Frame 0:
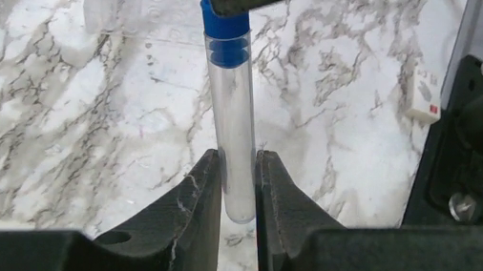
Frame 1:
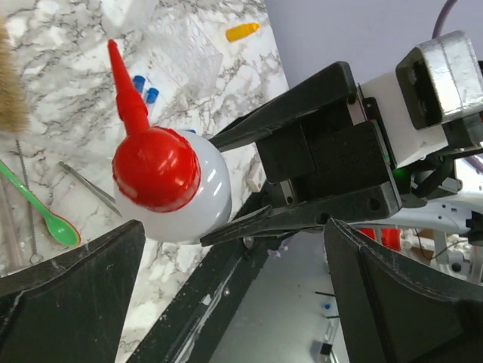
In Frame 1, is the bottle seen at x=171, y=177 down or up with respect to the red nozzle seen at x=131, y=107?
down
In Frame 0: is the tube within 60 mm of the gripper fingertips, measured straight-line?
yes
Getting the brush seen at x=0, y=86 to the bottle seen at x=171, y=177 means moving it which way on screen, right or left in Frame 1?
right
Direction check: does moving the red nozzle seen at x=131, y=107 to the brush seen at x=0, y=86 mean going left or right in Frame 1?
left
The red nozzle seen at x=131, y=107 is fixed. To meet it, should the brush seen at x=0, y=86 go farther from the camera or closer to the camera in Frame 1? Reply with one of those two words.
closer
